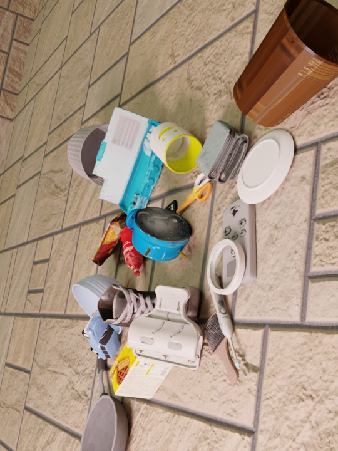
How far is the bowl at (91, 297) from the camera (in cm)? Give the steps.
Edge pixels: (117, 281), (118, 333)
Physical size across the line of sight: about 11.7 cm
Size in the image = sqrt((118 - 117)^2 + (333 - 281)^2) = 52 px
Focal length: about 570 px
Distance from the camera = focal length * physical size / size in the image = 570 * 11.7 / 52 = 128.2 cm
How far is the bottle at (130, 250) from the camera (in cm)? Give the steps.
Edge pixels: (121, 230), (139, 274)
Physical size across the line of sight: about 11.0 cm
Size in the image = sqrt((139 - 121)^2 + (274 - 230)^2) = 48 px
Distance from the camera = focal length * physical size / size in the image = 570 * 11.0 / 48 = 130.6 cm
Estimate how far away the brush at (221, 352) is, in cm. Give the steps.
Edge pixels: (207, 320), (235, 383)
Physical size across the line of sight: about 11.5 cm
Size in the image = sqrt((235 - 207)^2 + (383 - 320)^2) = 69 px
Distance from the camera = focal length * physical size / size in the image = 570 * 11.5 / 69 = 95.0 cm
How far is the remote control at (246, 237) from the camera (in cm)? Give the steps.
Edge pixels: (242, 200), (241, 283)
Physical size across the line of sight: about 14.0 cm
Size in the image = sqrt((242 - 241)^2 + (283 - 200)^2) = 83 px
Distance from the camera = focal length * physical size / size in the image = 570 * 14.0 / 83 = 96.1 cm
